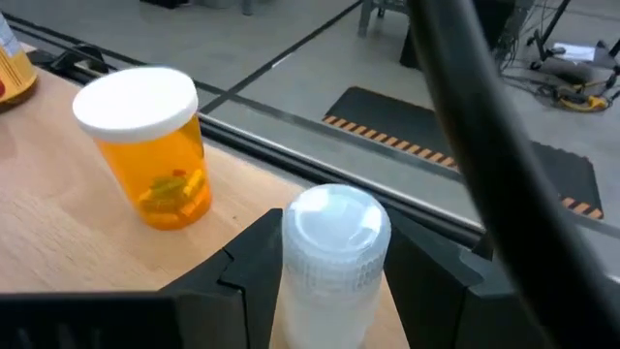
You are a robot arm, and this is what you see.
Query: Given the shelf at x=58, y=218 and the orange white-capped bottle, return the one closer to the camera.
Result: The orange white-capped bottle.
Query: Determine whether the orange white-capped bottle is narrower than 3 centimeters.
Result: No.
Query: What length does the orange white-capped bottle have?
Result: 7.7 centimeters.
